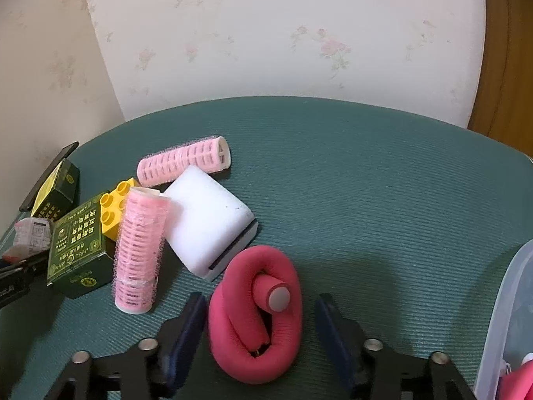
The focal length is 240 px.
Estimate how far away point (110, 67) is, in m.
0.388
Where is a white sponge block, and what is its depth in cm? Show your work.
Location: (208, 220)
Opposite edges: (174, 252), (230, 192)
Size in pixels = sqrt((230 - 174)^2 + (252 - 192)^2) = 82 px
Physical size: about 4.4 cm
Distance = focal length * physical size / size in pixels = 240 * 4.4 / 82 = 12.9 cm
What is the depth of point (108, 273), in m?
0.136
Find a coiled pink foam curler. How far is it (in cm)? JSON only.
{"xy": [254, 317], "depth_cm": 10.1}
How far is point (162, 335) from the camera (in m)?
0.081
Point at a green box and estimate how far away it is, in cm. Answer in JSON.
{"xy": [77, 251], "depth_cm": 12.5}
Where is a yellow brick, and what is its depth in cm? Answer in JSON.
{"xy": [113, 211], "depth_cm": 13.2}
